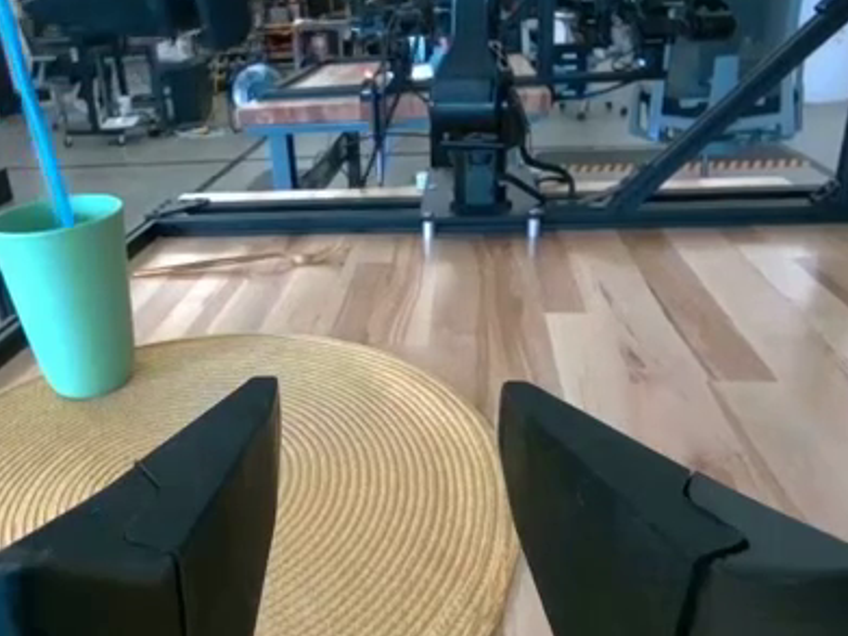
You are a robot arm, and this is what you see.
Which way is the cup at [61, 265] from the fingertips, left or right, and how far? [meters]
I'd say 0.179 meters to the left.

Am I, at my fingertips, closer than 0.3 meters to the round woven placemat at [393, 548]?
yep

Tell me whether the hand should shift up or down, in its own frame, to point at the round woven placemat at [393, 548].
Shift down.

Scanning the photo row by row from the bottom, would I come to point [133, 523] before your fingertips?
Yep.

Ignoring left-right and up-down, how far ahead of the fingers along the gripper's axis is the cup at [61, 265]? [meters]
That'd be 0.307 meters.

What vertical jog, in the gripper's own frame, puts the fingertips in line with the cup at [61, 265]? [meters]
It's 0.072 meters down.

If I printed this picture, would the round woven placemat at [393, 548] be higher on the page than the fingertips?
Nope.

